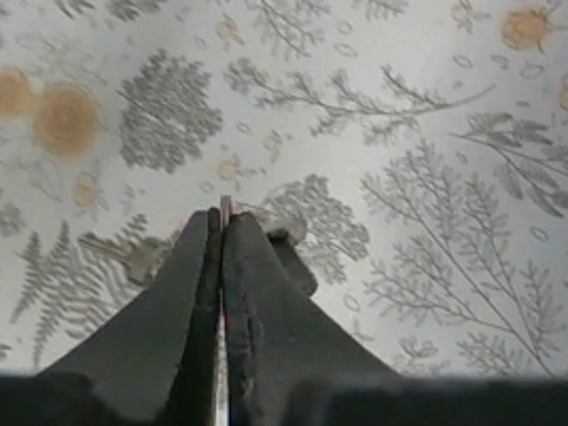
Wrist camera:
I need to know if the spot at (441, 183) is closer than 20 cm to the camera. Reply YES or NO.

NO.

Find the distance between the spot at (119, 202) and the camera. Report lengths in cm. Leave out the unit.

42.9

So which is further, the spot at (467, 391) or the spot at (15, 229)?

spot at (15, 229)

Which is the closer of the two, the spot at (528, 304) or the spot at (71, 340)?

spot at (528, 304)

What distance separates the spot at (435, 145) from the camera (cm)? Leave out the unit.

38.9

